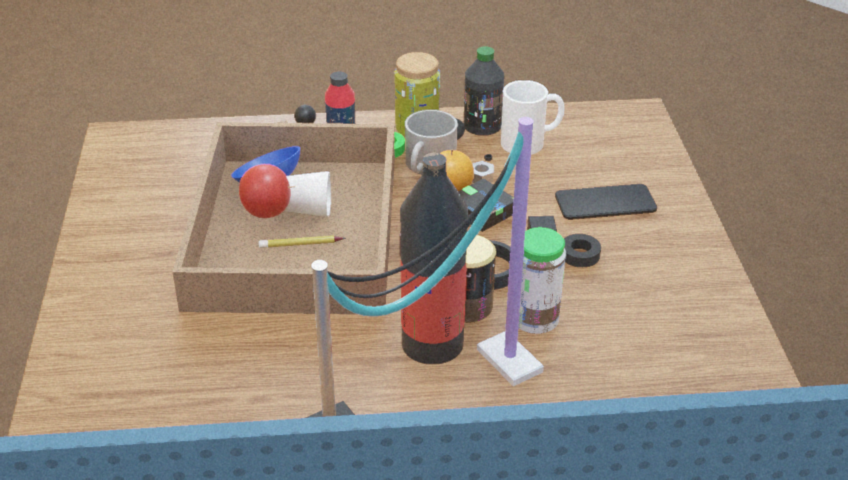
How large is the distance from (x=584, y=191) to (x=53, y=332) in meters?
0.863

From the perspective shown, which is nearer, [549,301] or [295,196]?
[549,301]

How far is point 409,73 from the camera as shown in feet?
6.508

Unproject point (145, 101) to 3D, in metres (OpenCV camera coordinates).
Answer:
(-0.816, -0.406, 3.409)

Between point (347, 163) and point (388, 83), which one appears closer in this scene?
point (347, 163)

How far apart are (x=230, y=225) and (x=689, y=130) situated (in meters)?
1.813

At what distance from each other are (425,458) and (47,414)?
2.065ft

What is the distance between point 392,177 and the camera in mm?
1910

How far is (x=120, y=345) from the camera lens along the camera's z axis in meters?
1.637

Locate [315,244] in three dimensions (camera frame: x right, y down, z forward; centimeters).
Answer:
(-16.9, 0.7, 181.7)

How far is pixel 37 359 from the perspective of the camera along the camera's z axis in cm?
161.3

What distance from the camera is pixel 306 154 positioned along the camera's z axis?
6.525ft

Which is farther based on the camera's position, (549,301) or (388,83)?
(388,83)

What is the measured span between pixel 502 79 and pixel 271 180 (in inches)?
19.30

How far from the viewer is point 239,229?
1847mm

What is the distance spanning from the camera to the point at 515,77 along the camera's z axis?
3.530 m

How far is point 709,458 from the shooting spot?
3.880ft
